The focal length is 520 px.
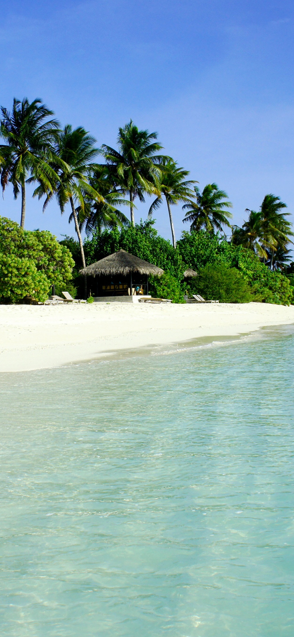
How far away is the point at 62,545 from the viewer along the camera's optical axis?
2.75 meters

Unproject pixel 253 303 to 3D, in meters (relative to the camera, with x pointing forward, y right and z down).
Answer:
(30.62, 6.33, -0.86)

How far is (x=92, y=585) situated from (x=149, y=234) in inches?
1165

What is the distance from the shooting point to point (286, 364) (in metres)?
9.75

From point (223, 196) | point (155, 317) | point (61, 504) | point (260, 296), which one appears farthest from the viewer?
point (223, 196)

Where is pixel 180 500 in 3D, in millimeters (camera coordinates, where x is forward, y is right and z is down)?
(3329, 216, 1181)

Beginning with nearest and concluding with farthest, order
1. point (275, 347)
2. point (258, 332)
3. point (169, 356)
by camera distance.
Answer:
point (169, 356) → point (275, 347) → point (258, 332)

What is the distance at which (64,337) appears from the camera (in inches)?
553

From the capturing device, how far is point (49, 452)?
14.1 feet

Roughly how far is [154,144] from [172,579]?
32.6 m

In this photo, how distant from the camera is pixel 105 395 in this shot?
6695mm

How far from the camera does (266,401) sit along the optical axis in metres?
6.31

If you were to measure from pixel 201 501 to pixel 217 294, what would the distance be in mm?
27099

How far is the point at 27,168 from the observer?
83.7 ft

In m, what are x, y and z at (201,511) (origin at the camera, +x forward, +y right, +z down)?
(3.17, 0.34, 1.19)

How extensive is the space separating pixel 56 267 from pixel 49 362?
16.9m

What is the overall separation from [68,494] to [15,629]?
132cm

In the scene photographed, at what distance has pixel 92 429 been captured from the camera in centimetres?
501

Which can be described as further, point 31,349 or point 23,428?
point 31,349

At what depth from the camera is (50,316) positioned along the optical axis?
18.4 m

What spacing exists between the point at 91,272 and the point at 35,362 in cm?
1852

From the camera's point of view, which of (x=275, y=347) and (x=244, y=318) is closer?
(x=275, y=347)

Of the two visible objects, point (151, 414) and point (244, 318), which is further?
point (244, 318)
